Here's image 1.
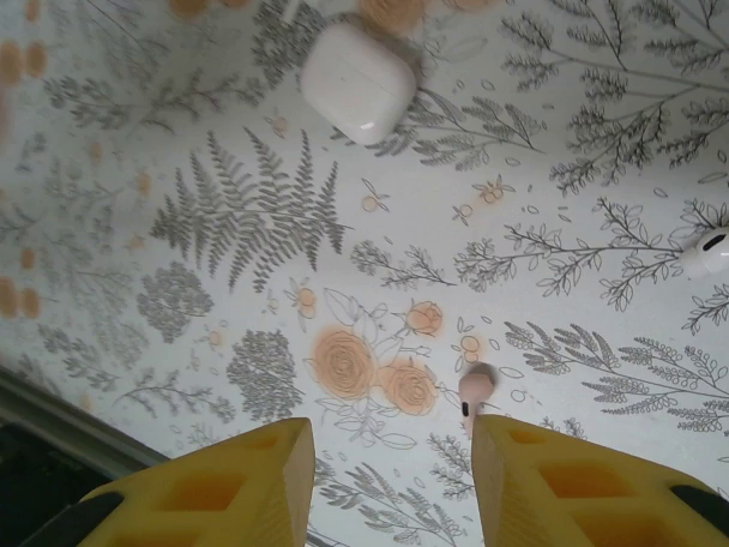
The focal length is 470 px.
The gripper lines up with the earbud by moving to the right.
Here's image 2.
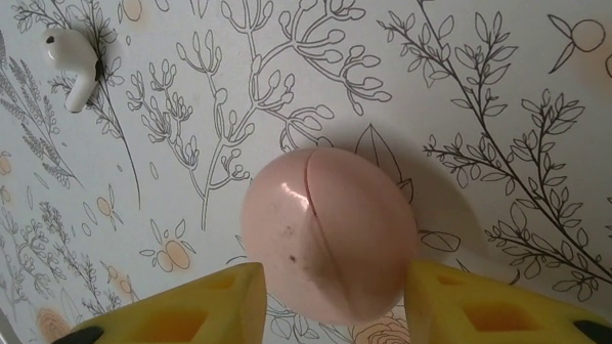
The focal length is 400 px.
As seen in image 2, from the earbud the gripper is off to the right.
